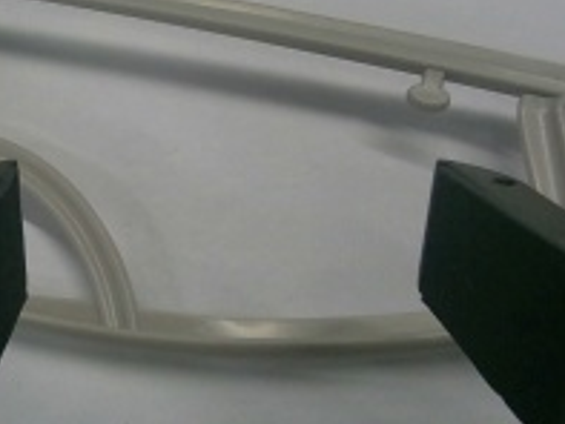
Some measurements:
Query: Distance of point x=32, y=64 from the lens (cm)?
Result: It's 19.7 centimetres away.
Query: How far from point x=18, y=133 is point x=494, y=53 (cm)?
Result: They're about 14.5 centimetres apart.
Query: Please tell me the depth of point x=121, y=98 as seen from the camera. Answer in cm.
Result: Roughly 19.0 centimetres.
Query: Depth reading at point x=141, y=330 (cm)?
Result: 16.0 centimetres.
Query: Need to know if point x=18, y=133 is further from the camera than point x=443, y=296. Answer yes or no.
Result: yes
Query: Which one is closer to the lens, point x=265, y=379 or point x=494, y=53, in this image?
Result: Point x=265, y=379, by the look of it.
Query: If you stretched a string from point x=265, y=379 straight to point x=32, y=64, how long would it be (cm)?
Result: Roughly 12.7 centimetres.
